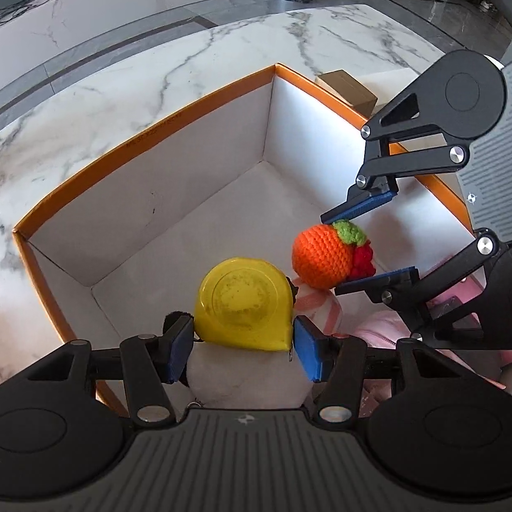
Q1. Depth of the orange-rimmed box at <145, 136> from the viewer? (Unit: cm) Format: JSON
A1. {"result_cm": 17.0}

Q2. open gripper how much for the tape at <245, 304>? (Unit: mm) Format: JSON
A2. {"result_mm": 48}

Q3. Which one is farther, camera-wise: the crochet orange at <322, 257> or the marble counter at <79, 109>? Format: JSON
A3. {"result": "marble counter"}

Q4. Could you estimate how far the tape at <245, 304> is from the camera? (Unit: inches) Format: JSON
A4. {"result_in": 6.0}

